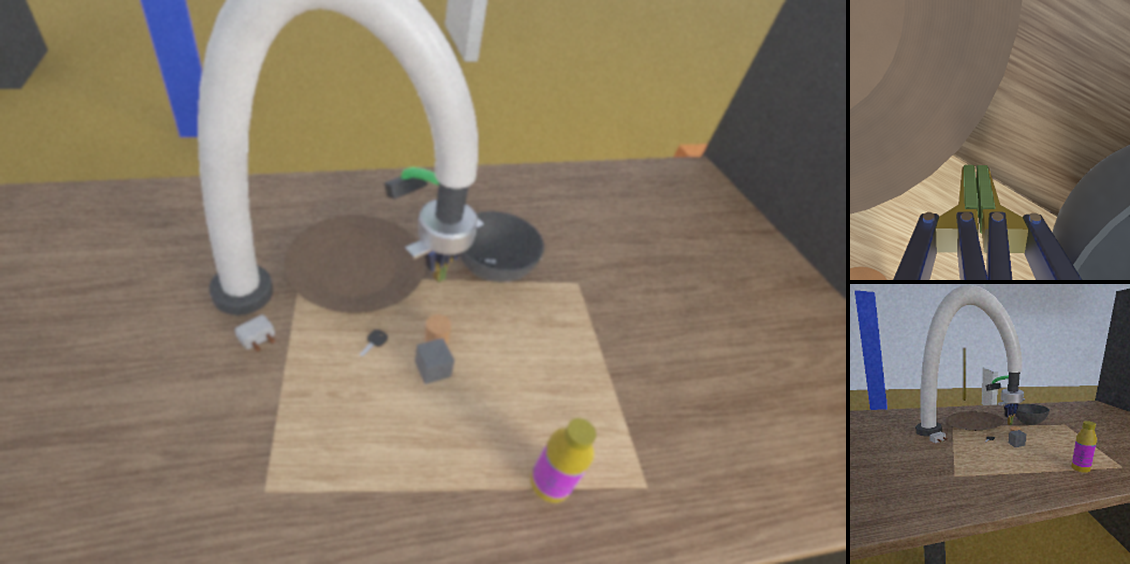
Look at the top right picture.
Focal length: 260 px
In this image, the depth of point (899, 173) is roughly 0.124 meters.
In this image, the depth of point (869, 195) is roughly 0.126 meters.
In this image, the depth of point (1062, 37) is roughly 0.127 meters.
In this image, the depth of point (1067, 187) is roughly 0.167 meters.
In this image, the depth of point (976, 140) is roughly 0.144 meters.
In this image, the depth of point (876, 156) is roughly 0.123 meters.
